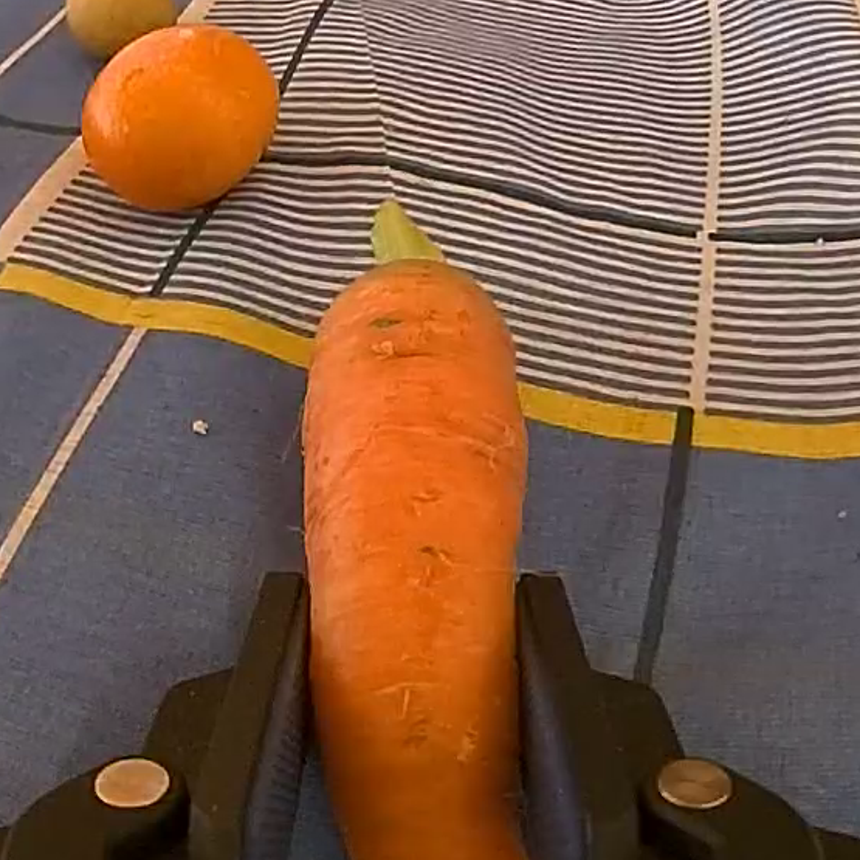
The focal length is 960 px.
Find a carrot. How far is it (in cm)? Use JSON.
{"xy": [420, 586], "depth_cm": 10.5}
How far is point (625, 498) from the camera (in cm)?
13.9
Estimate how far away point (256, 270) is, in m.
0.171
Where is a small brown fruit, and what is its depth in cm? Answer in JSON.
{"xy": [118, 3], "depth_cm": 20.9}
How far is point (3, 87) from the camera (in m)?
0.215
